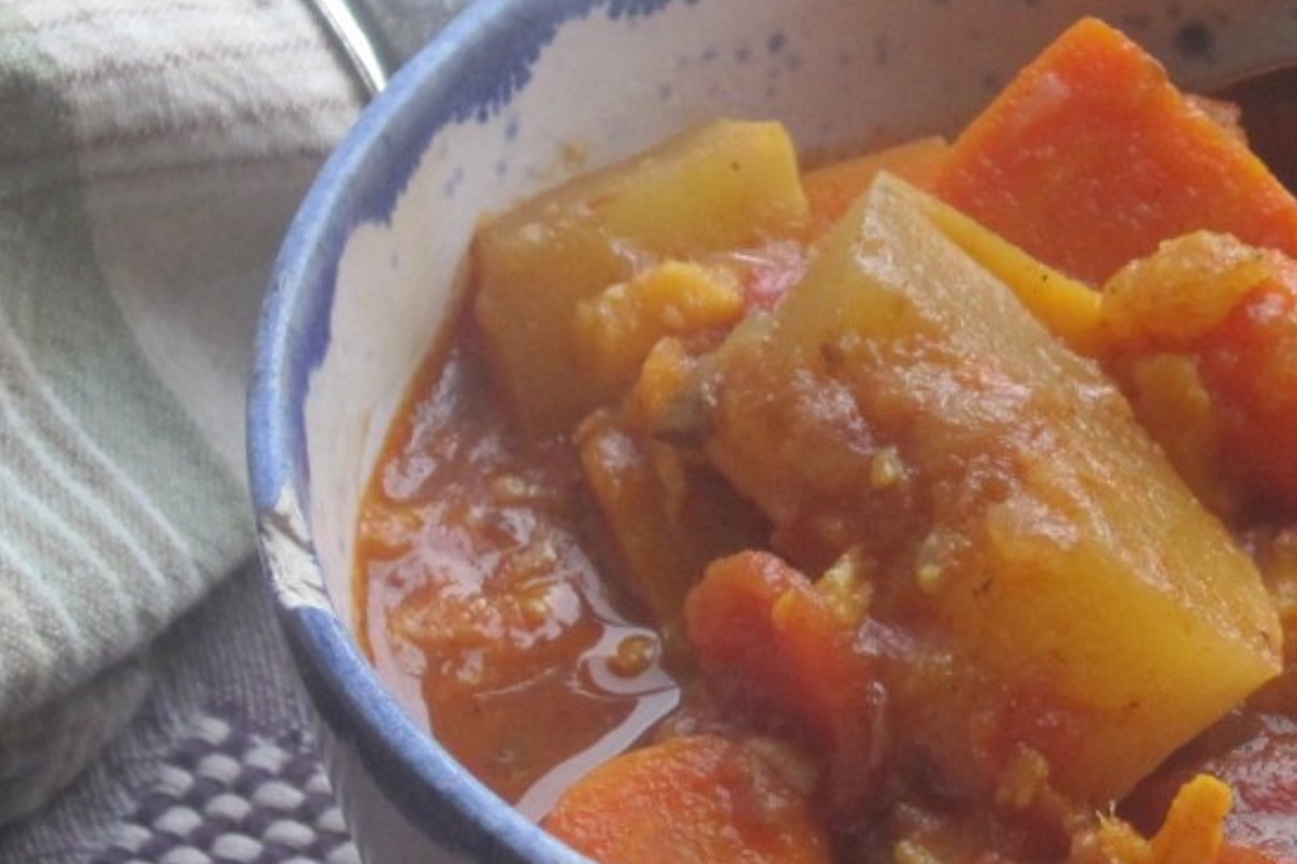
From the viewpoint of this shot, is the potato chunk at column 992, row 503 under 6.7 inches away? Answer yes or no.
No

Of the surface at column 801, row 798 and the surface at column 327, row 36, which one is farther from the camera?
The surface at column 327, row 36

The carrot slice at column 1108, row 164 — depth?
13.5 inches

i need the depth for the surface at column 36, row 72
14.1 inches

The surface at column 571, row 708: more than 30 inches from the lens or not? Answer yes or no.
No

